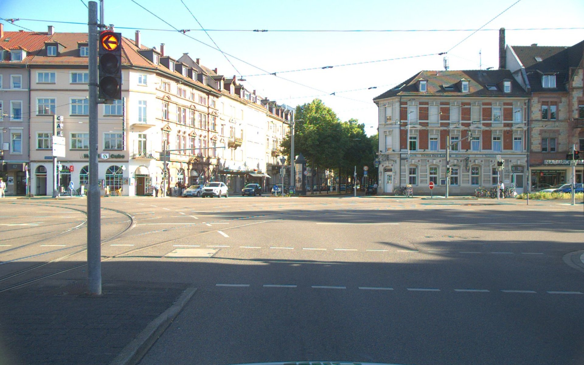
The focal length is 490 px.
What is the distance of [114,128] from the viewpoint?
57167mm

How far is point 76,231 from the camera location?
13.8 metres

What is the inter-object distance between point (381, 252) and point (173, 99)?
5705cm

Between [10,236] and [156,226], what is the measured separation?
3.95 m

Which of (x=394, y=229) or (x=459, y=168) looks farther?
(x=459, y=168)

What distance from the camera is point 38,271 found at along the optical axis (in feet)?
25.0

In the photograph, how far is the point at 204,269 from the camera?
7.97 metres

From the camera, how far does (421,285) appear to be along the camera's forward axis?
7.33m

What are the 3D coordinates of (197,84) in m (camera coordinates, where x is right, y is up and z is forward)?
(-14.00, 12.84, 69.36)

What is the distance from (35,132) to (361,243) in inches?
2189

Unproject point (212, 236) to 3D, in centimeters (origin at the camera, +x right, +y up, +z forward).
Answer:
(-216, -139, 1259)

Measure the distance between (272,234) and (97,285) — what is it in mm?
7373

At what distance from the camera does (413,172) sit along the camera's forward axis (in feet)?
191

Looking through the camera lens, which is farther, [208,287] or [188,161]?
[188,161]

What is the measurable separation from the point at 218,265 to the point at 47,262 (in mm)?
2997

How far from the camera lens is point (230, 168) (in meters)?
78.5

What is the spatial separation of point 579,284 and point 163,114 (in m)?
58.0

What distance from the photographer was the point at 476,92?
57.9 meters

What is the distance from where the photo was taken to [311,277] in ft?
25.3

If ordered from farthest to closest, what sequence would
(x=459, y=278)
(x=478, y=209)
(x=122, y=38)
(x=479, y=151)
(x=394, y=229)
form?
1. (x=479, y=151)
2. (x=478, y=209)
3. (x=394, y=229)
4. (x=459, y=278)
5. (x=122, y=38)

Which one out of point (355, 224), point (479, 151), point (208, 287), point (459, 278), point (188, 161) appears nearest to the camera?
point (208, 287)

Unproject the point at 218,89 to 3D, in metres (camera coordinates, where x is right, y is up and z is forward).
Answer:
(-12.19, 13.45, 76.70)

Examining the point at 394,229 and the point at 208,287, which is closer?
the point at 208,287
